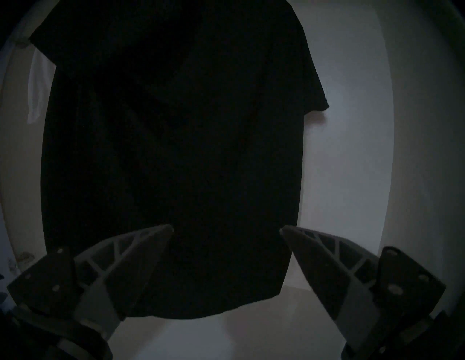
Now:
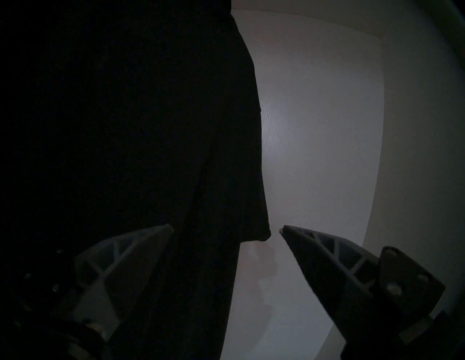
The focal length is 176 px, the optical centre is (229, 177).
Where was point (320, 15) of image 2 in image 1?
out of view
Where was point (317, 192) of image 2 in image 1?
[345, 81]
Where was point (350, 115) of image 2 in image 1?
[355, 29]
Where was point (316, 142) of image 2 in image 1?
[336, 49]
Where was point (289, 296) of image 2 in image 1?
[339, 167]
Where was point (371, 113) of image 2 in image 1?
[369, 26]
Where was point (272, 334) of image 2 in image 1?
[331, 208]
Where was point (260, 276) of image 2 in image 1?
[313, 152]
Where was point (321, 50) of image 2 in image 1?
out of view
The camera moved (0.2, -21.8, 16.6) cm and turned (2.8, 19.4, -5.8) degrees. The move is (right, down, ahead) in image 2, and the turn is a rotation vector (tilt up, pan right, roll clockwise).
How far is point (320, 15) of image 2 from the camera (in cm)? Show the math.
In image 1: out of view, so can't triangulate
Depth ≈ 27.4 cm
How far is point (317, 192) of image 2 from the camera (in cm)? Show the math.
In image 1: (345, 81)
Lens distortion: too large to triangulate
Depth ≈ 30.4 cm
